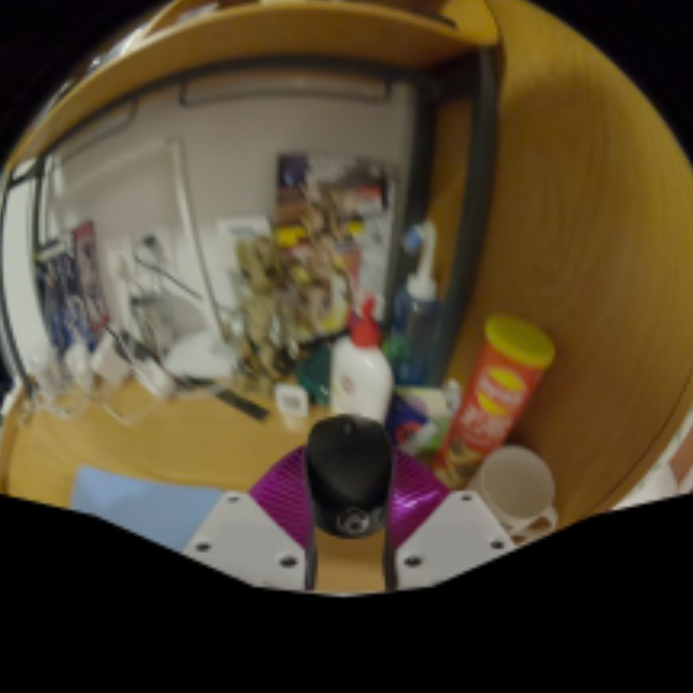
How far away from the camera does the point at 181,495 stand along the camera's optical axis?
0.845ft

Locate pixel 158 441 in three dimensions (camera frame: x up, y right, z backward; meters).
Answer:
(-0.137, -0.269, -0.319)

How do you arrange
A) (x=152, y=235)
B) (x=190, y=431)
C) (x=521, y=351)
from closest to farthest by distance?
1. (x=521, y=351)
2. (x=190, y=431)
3. (x=152, y=235)

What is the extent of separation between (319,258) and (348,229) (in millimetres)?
67

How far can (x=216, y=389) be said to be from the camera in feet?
1.377

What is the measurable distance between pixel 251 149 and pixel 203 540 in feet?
1.710

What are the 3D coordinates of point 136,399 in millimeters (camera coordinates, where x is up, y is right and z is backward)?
(-93, -361, -375)

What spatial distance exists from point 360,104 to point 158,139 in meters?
0.378

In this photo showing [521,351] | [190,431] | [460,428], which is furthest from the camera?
[190,431]

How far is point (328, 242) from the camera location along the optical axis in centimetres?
43.3

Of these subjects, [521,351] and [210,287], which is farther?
[210,287]

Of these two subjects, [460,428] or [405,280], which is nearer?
[460,428]

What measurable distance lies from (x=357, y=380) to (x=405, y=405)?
13.1cm

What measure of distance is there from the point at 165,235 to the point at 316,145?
12.68 inches

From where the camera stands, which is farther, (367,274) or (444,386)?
(367,274)

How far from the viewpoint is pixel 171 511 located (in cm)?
23.5

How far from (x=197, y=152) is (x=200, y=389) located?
0.418 meters

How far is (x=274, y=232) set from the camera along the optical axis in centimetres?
40.6

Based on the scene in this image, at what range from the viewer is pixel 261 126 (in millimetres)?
354

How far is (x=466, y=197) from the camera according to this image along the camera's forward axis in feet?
0.973

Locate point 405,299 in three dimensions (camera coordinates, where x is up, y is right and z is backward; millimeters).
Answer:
(66, 85, -392)

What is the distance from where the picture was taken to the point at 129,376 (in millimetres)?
416

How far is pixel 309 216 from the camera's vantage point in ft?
1.325
